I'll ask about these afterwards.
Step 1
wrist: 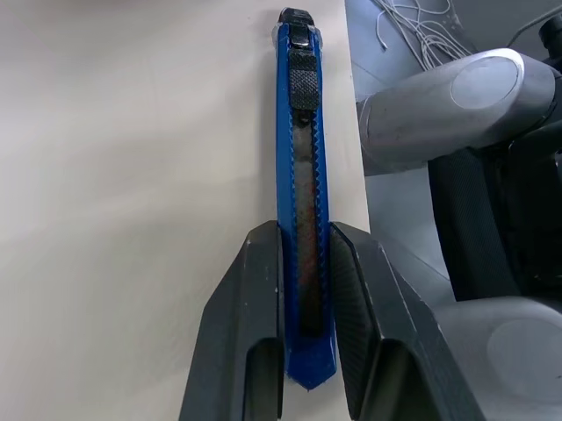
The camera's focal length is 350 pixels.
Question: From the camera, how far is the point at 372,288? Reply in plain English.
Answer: Approximately 7 cm.

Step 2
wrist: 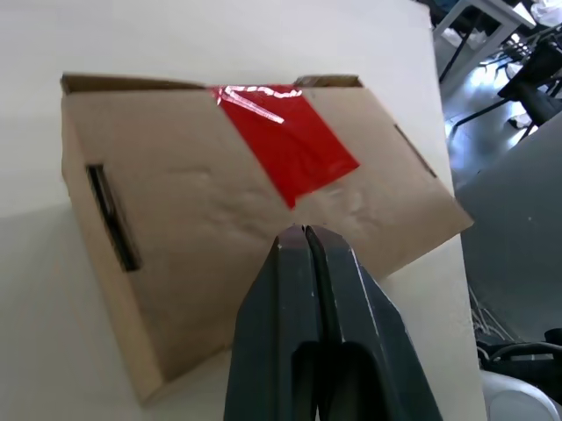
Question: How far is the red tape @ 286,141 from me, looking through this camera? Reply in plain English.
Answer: Roughly 13 cm.

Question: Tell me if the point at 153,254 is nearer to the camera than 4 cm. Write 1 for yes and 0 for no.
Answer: 0

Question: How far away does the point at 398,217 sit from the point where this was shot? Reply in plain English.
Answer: The camera is 13 cm from the point at 398,217.

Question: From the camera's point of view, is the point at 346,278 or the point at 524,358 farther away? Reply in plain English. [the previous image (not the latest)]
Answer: The point at 524,358 sits farther back.

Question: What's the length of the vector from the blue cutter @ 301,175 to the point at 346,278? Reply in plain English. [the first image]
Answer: I get 4 cm.

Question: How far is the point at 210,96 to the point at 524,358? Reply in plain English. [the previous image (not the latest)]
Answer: Around 27 cm.

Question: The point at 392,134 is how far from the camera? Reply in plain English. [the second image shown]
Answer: It's about 16 cm away.

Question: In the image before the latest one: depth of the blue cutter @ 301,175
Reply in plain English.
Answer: It's about 10 cm away.

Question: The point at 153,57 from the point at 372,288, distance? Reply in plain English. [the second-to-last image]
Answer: About 10 cm.

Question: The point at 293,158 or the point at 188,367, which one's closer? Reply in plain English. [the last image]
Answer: The point at 188,367, I think.

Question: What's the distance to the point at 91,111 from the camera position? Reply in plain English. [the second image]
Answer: Its depth is about 11 cm.

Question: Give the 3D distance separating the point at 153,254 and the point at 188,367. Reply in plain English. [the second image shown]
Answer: roughly 3 cm

